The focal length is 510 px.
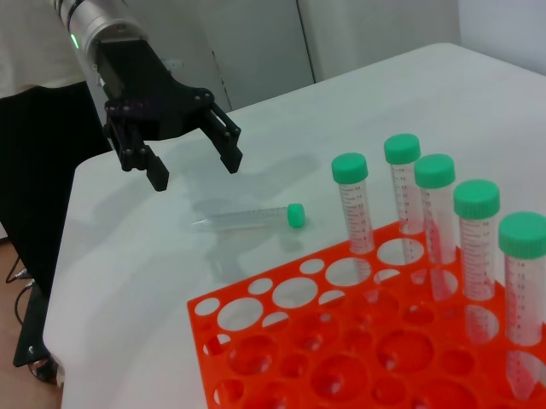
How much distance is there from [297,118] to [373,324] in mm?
465

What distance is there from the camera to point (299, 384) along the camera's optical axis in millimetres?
285

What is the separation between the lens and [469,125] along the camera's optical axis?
602mm

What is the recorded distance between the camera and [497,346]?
0.272m

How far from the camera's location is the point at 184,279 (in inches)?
18.83

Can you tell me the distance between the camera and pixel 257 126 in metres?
0.745

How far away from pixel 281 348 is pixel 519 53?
57.6 cm

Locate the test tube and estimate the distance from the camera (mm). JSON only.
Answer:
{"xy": [249, 217], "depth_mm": 539}

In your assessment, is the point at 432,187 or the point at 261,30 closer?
the point at 432,187

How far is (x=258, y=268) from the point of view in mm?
466

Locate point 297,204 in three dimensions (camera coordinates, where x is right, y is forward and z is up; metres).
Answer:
(0.019, 0.513, 0.002)

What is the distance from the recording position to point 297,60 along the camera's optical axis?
6.290ft

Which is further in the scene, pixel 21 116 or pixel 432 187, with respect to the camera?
pixel 21 116

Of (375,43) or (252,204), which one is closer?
(252,204)

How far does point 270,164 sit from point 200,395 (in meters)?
0.333

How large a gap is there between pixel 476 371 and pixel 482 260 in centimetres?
5.8

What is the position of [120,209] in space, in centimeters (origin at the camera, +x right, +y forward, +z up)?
(-19.0, 62.4, -0.4)

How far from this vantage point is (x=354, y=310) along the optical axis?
329 mm
